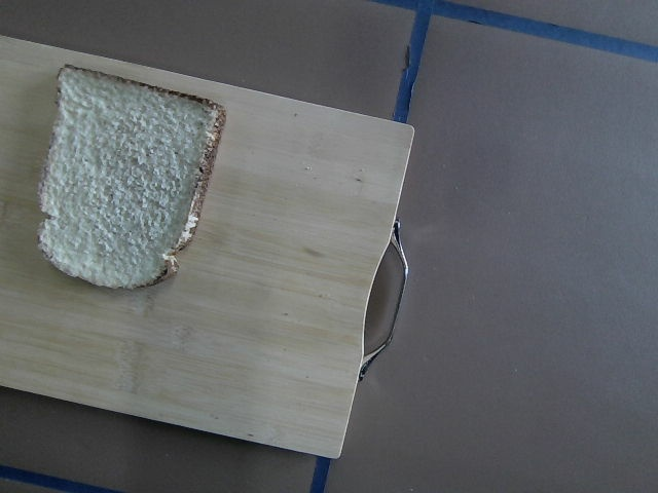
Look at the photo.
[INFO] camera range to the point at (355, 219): 32.8 cm.
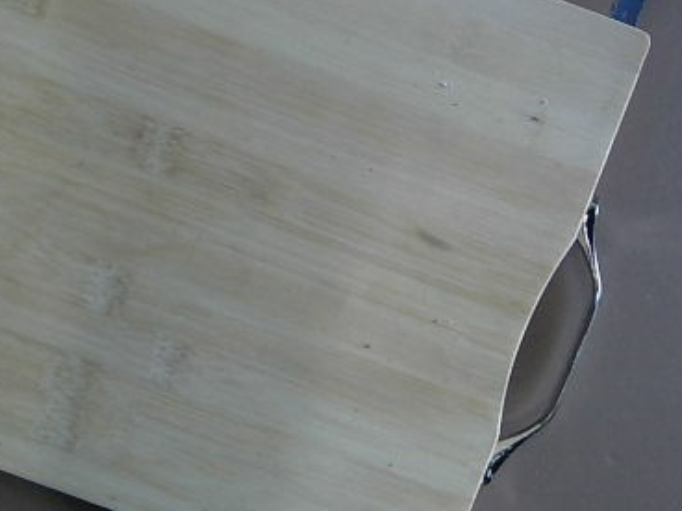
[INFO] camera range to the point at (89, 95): 32.8 cm.
